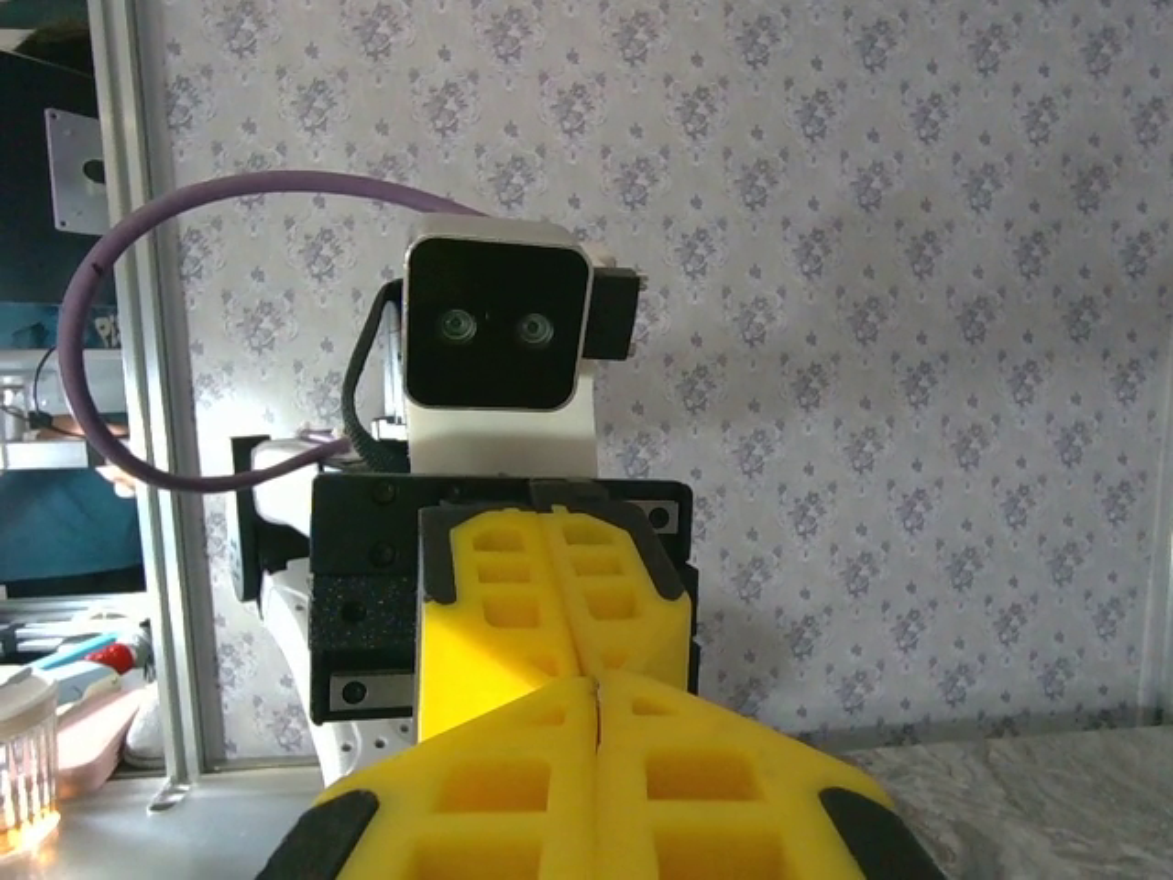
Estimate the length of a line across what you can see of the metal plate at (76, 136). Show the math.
Real size ≈ 11.7 cm
Edge pixels: (72, 114), (82, 234)
Size in pixels = √((82 − 72)² + (234 − 114)²) = 120 px
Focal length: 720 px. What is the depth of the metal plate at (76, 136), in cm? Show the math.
Depth = focal length × real size / size in pixels = 720 × 11.7 / 120 = 70.2 cm
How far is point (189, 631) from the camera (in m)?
0.669
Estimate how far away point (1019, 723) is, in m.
0.781
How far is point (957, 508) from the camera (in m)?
0.742
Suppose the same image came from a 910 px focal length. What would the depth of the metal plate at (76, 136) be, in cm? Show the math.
Depth = focal length × real size / size in pixels = 910 × 11.7 / 120 = 88.7 cm
